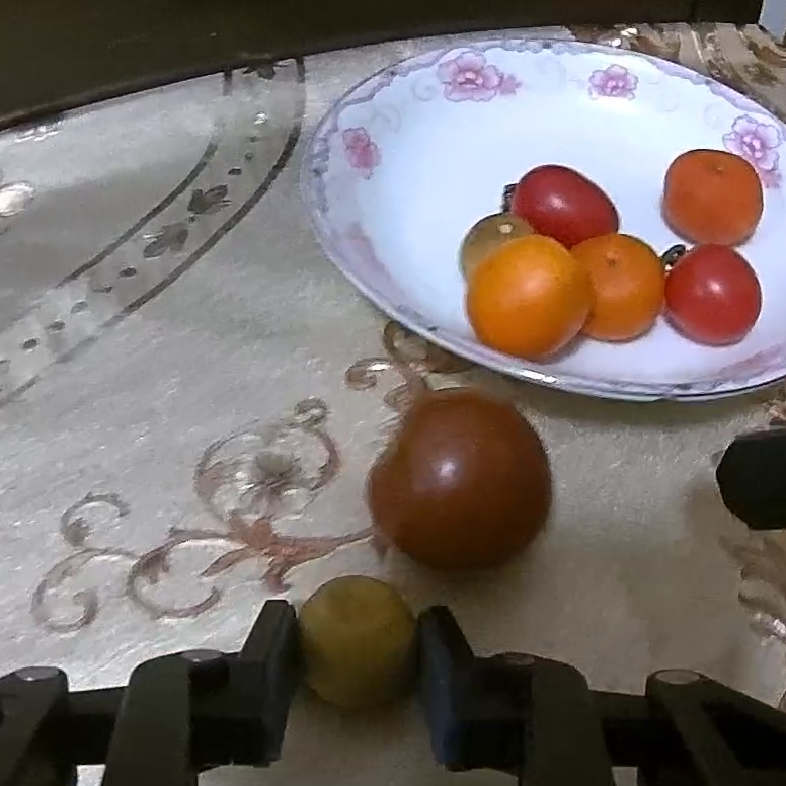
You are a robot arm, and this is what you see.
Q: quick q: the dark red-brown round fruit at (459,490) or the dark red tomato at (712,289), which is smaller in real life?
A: dark red tomato
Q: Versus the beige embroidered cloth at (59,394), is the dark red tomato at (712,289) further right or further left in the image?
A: right
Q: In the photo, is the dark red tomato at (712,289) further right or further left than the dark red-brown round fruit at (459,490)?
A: right
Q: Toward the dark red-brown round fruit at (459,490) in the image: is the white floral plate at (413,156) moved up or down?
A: down
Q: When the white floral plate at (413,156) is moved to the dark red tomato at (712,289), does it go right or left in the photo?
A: right
